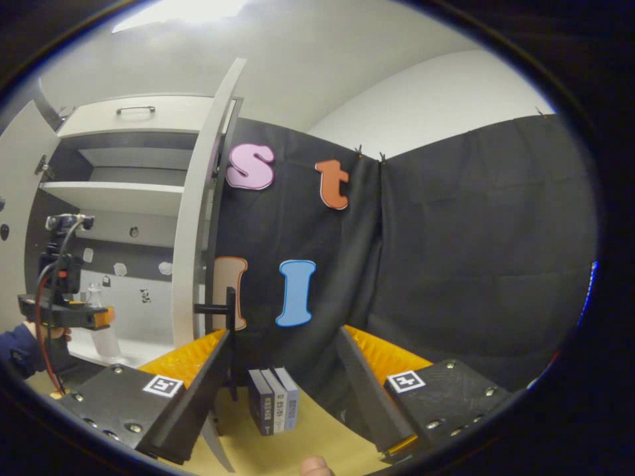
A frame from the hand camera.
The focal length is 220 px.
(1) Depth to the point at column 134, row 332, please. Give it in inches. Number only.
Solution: 17.3
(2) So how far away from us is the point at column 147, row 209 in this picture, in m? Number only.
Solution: 0.429
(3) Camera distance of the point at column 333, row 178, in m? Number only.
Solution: 0.893
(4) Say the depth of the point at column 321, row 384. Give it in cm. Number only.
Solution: 76.2
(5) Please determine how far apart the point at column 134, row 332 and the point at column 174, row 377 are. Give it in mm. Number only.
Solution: 717
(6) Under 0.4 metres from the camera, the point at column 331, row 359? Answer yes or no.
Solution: no
